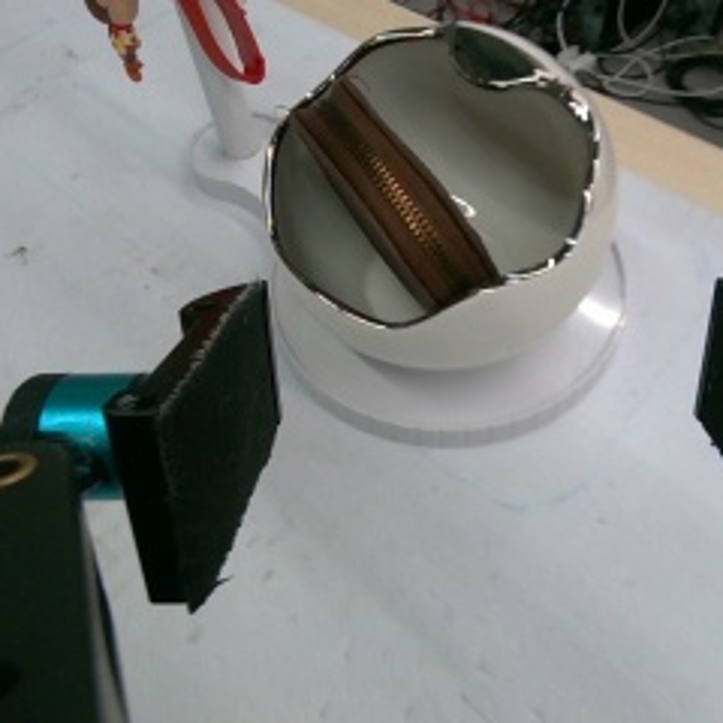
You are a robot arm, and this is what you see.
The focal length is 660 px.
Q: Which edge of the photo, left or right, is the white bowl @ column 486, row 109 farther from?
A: left
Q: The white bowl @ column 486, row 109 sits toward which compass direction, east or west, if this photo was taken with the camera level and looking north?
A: east
